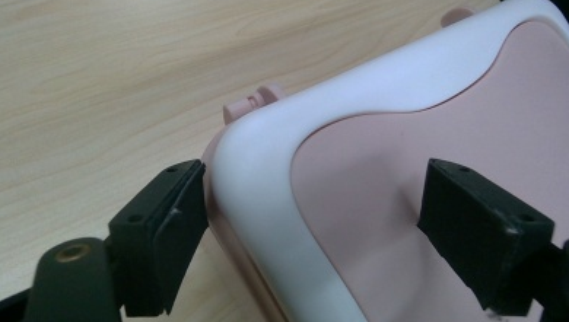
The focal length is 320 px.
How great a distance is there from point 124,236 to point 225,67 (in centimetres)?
23.1

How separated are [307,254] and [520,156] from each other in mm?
97

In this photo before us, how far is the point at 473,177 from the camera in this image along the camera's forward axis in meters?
0.083

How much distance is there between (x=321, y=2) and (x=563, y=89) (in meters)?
0.240

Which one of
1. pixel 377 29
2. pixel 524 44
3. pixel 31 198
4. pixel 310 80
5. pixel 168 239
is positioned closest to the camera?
pixel 168 239

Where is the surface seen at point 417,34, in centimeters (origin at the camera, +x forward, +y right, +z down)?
(36.3, 15.4, -14.6)

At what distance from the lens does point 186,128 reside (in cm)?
24.7

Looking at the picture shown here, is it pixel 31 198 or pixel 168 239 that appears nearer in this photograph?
pixel 168 239

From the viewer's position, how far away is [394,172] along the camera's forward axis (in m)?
0.096

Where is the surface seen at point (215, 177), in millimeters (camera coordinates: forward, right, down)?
(87, -19, 4)

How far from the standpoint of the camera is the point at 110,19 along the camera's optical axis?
25.3 cm

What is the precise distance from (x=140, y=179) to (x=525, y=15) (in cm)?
24.9

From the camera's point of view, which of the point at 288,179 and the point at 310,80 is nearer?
the point at 288,179

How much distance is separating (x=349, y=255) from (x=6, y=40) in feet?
0.922

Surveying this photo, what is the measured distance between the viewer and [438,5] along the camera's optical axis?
390mm

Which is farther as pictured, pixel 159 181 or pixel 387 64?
pixel 387 64

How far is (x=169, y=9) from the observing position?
0.272m

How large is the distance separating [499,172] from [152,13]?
275 millimetres

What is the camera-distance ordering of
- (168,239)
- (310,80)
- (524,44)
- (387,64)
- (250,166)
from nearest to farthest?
(168,239) < (250,166) < (387,64) < (524,44) < (310,80)

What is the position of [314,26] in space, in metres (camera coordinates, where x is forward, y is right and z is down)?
(0.317, 0.030, -0.135)

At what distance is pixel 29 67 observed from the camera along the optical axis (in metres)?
0.224

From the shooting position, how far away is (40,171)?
0.208 meters

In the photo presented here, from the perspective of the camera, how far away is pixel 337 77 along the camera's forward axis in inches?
4.62
